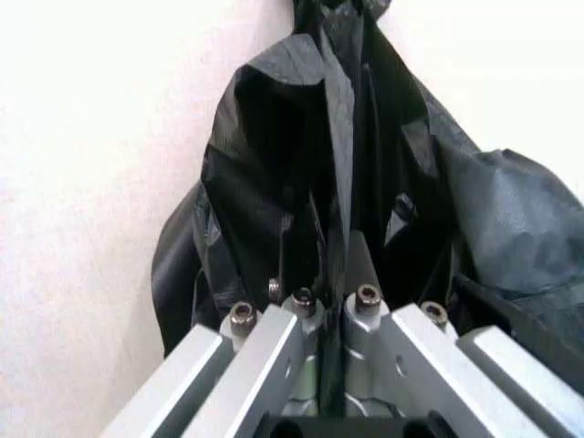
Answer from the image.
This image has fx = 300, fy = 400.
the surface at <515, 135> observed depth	281 millimeters
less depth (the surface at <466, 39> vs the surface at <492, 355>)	the surface at <492, 355>
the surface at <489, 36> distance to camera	239 millimeters
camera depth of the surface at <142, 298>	243 millimeters
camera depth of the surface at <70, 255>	216 millimeters
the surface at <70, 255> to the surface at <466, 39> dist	331 millimeters
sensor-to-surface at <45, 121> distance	184 millimeters
